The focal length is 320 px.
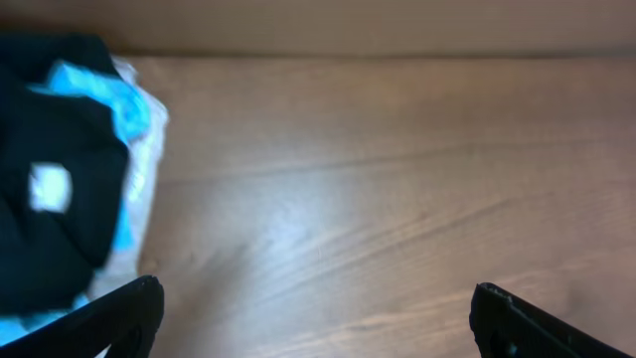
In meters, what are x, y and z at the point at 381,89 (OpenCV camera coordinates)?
(0.096, -0.142, 0.505)

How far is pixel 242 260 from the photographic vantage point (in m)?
0.394

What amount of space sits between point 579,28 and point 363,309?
574mm

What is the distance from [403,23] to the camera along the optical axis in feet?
1.387

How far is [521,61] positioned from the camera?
609mm

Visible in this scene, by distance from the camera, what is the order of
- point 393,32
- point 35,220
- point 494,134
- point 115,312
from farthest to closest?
point 494,134, point 393,32, point 35,220, point 115,312

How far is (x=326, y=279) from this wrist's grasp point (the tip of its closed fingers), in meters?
0.337

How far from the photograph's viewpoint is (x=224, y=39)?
1.320 feet

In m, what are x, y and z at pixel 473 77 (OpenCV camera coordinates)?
(0.272, -0.181, 0.566)

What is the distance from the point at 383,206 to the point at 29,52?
41.4 cm

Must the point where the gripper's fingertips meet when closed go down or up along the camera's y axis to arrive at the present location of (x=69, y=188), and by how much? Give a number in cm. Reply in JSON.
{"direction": "up", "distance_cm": 2.7}

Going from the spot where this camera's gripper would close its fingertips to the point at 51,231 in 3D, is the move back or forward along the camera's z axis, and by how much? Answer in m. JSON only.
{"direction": "forward", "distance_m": 0.126}

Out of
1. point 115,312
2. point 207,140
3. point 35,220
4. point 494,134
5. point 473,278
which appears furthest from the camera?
point 494,134

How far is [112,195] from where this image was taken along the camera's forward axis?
251 millimetres

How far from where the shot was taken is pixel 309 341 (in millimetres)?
396

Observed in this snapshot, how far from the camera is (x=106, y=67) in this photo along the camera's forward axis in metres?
0.297

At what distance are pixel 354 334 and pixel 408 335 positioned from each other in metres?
0.080

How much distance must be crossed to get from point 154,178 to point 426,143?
390 millimetres

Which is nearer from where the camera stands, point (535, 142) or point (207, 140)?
point (207, 140)

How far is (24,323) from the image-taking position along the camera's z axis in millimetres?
239

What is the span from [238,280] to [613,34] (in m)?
0.765

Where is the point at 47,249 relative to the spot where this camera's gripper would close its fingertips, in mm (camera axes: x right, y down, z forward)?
(-185, 14, 123)

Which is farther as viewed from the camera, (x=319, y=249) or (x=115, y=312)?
(x=319, y=249)

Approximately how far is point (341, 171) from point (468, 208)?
0.216m

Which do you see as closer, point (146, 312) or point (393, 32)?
point (146, 312)

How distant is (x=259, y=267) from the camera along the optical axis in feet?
1.307

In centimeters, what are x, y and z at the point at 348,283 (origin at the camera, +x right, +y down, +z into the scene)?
(3.8, 13.7, 42.5)
